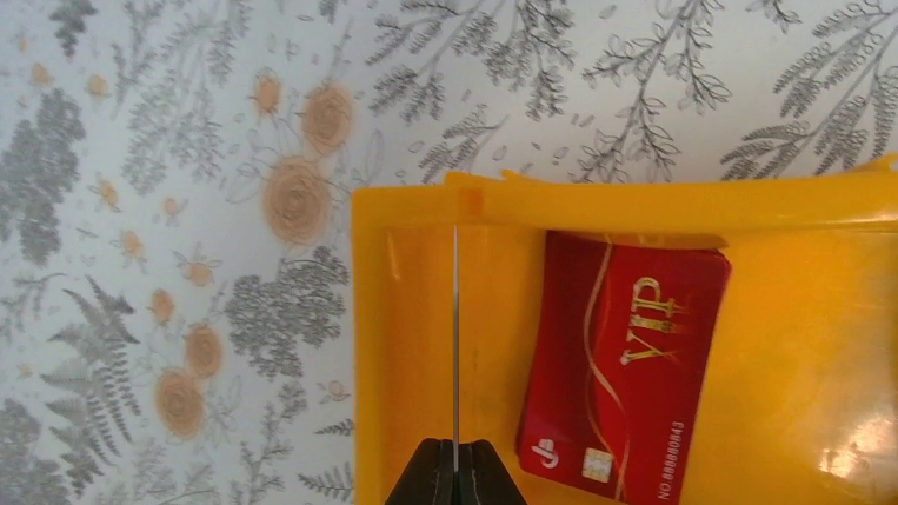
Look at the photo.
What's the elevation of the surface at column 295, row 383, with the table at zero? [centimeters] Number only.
0.0
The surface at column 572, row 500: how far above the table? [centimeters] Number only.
1.8
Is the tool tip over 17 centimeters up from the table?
No
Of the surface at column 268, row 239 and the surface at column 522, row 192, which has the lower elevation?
surface at column 268, row 239
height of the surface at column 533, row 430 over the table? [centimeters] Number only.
2.0
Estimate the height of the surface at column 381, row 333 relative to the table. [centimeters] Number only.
7.7
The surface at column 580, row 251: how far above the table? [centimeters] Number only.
1.9
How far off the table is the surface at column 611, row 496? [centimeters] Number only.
2.0
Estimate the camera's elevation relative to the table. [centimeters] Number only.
19.2
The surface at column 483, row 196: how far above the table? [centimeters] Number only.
7.8
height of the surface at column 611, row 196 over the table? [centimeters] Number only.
7.7
